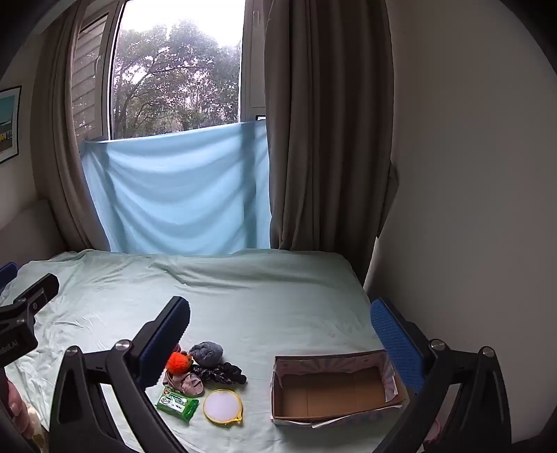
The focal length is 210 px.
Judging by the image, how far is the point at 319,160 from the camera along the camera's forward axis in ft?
2.778

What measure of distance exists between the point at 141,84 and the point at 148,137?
1.199 ft

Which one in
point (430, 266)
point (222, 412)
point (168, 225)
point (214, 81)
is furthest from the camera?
point (168, 225)

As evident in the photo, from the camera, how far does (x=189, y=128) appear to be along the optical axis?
94.8cm

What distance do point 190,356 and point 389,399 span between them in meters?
0.567

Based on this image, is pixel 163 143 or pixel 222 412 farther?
pixel 163 143

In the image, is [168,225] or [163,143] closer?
[163,143]

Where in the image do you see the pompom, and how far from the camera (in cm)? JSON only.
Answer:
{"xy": [177, 362], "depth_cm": 47.1}

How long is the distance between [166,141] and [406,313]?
53.57 inches

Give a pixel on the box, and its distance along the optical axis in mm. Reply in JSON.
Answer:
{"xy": [331, 390], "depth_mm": 446}

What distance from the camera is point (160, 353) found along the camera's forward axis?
7.0 cm

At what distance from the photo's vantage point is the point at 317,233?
3.316 feet

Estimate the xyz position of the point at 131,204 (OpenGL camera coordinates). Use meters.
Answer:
(-0.886, 0.200, -1.050)

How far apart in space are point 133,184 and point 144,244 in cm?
38.3

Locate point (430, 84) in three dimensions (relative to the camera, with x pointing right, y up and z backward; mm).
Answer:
(505, 512, -436)

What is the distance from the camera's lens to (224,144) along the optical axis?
3.162 ft

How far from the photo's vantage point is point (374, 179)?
860 millimetres

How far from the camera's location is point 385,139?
2.450 ft

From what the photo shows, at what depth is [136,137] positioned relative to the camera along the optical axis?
92.3 cm
